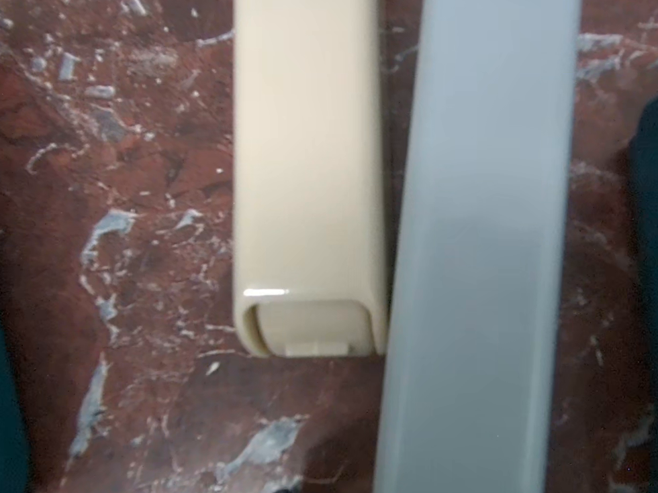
the spot at 220,390/the beige bar at 309,102 closer to camera: The beige bar at 309,102.
measured depth of the grey bar at 473,277: 7 cm.
true distance the beige bar at 309,102 to the grey bar at 473,277: 4 cm.
greater camera distance (the spot at 185,118, the spot at 338,436): The spot at 185,118.
the spot at 236,188 camera range: 8 cm.
